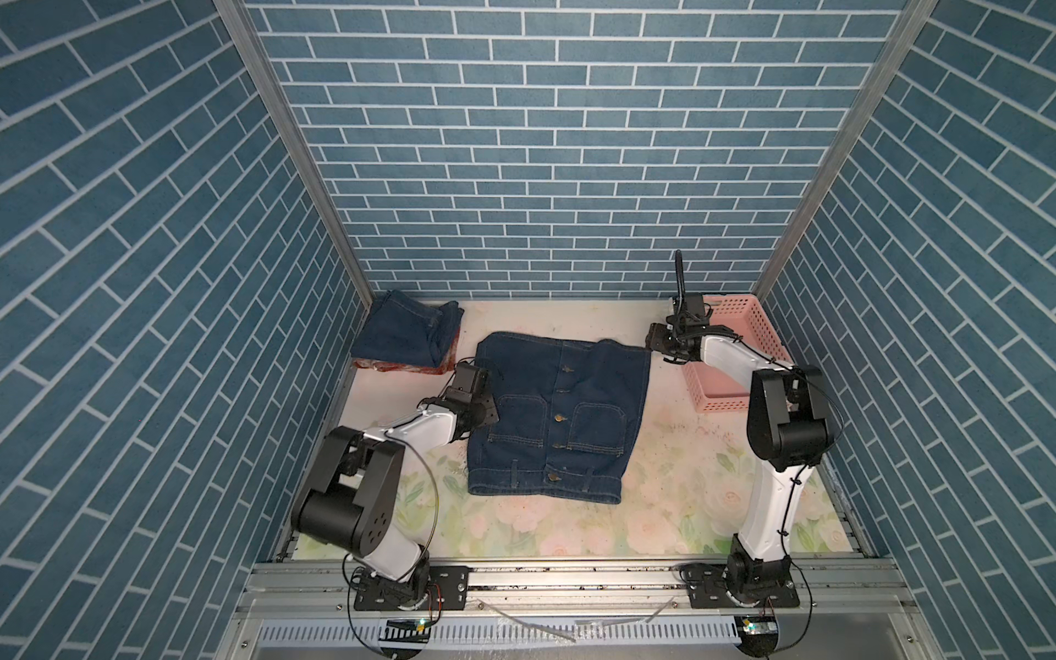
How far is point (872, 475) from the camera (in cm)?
83.1
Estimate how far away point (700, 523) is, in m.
0.837
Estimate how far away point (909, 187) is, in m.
0.749
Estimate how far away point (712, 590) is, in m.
0.746
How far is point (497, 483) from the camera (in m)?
0.866
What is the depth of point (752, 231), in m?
1.091
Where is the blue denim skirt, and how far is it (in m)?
(399, 329), 1.060 m
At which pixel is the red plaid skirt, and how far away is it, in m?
(439, 369), 1.051 m
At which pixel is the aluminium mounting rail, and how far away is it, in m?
(271, 591), 0.762 m
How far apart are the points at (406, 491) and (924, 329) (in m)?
1.042
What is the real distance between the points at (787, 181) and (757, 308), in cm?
33.2
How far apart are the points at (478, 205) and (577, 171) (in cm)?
26.3
